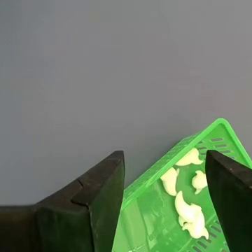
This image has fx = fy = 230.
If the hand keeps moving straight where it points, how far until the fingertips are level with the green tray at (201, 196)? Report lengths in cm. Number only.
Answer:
10.0
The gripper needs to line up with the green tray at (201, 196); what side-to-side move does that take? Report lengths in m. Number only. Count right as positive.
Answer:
0.052
